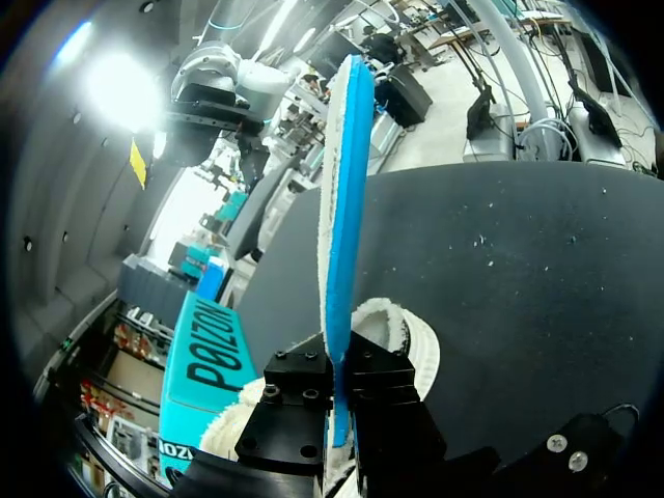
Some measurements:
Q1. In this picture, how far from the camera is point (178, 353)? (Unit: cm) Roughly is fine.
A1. Around 25 centimeters.

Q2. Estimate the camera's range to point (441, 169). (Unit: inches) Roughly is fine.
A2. 9 inches or so.

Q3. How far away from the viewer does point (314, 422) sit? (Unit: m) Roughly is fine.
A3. It's 0.05 meters away.

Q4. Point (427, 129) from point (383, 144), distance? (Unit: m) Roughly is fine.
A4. They're about 0.44 meters apart.

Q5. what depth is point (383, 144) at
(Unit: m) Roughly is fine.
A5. Maybe 1.71 meters.

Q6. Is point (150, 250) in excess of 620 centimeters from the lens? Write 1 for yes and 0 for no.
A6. 0

